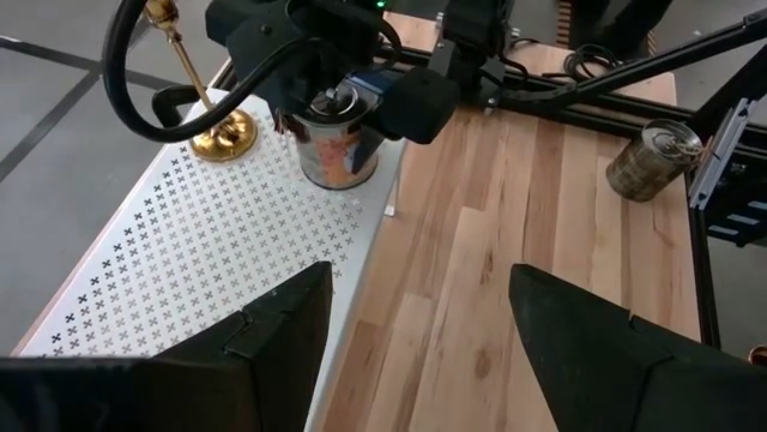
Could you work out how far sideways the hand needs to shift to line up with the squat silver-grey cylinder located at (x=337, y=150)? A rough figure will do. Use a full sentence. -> The lateral offset of the squat silver-grey cylinder located at (x=337, y=150) from the gripper fingertips is 5 centimetres left.
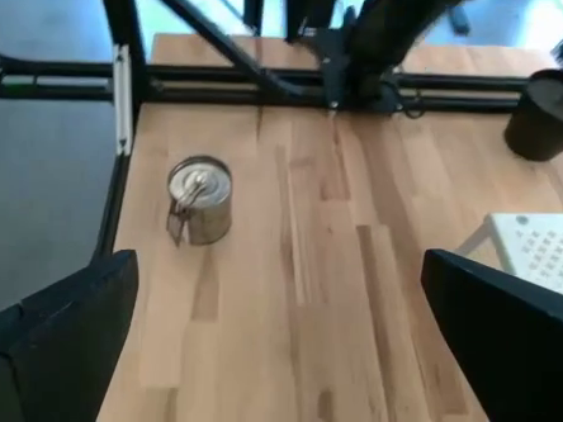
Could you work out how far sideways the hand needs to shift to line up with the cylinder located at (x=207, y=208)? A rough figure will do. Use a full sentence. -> The lateral offset of the cylinder located at (x=207, y=208) from the gripper fingertips is 6 centimetres left.
